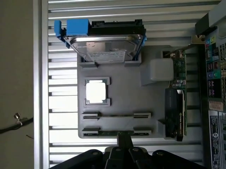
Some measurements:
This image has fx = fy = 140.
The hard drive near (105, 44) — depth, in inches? 7.3
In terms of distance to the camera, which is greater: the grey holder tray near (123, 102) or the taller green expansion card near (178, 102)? grey holder tray
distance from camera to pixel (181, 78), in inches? 9.4
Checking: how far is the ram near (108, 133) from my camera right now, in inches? 11.8
